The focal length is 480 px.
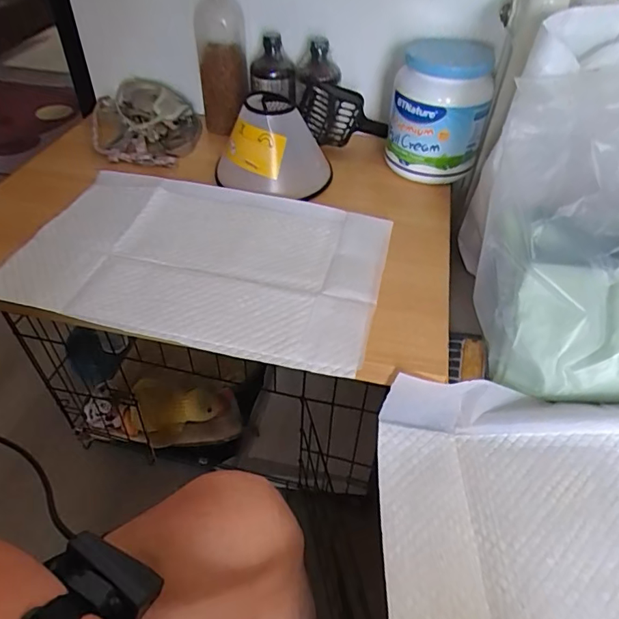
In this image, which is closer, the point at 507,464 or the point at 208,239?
the point at 507,464

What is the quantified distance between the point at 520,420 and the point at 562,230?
0.205m

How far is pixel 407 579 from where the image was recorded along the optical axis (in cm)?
41.8

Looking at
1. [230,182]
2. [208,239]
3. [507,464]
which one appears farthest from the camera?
[230,182]

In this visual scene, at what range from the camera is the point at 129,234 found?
24.39 inches

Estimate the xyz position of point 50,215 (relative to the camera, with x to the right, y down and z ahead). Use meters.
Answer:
(-0.353, -0.128, 0.660)

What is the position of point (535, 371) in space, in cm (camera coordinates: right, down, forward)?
(25.4, 6.9, 54.2)

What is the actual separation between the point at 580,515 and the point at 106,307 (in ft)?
1.696

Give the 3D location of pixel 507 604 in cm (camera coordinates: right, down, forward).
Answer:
(16.4, 24.4, 40.1)

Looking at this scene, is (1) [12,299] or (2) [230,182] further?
(2) [230,182]

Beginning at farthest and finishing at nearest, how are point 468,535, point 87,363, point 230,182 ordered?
1. point 87,363
2. point 230,182
3. point 468,535

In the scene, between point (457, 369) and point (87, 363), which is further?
point (87, 363)

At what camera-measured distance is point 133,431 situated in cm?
90.2

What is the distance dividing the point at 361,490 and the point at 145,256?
21.49 inches

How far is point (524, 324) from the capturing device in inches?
21.26

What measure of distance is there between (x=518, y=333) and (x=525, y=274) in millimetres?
67

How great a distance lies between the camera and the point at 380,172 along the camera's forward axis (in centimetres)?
78.7

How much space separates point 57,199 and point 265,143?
0.984ft

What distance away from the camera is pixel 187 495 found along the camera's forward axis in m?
0.412

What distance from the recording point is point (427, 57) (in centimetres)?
67.5

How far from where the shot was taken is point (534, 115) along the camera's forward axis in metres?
0.486

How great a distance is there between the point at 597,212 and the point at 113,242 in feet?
1.813

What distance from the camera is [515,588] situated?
16.11 inches
